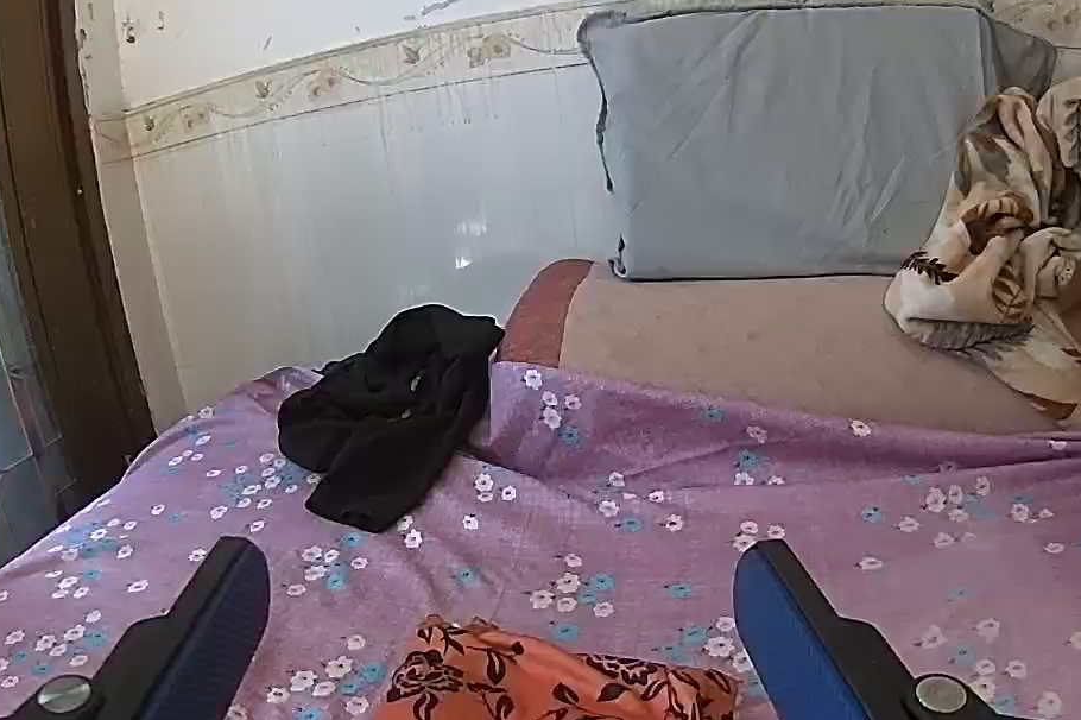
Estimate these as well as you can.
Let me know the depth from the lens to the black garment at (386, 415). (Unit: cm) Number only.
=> 94
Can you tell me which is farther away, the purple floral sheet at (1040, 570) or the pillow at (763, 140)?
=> pillow
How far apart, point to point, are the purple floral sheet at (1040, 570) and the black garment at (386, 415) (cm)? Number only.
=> 78
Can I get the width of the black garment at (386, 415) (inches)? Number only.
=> 12
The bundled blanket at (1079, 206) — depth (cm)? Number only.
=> 68
